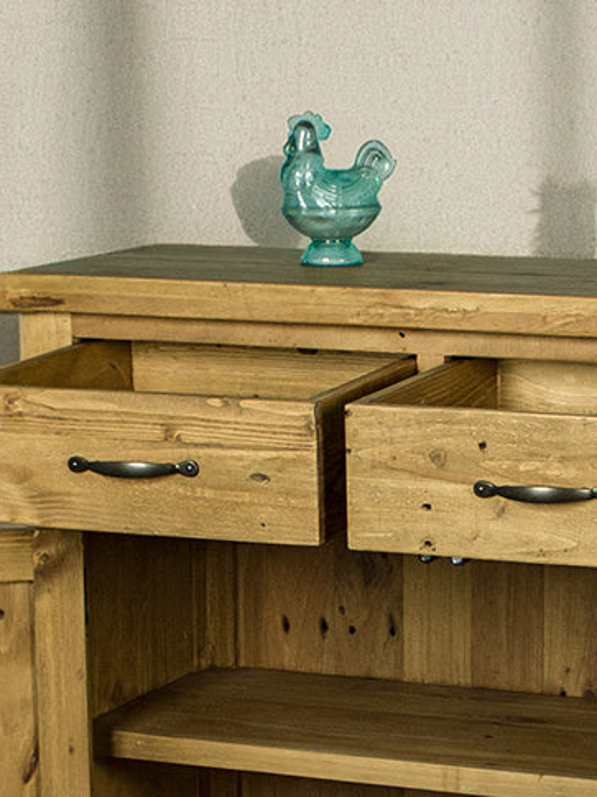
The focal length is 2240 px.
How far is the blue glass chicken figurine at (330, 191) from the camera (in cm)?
259.8
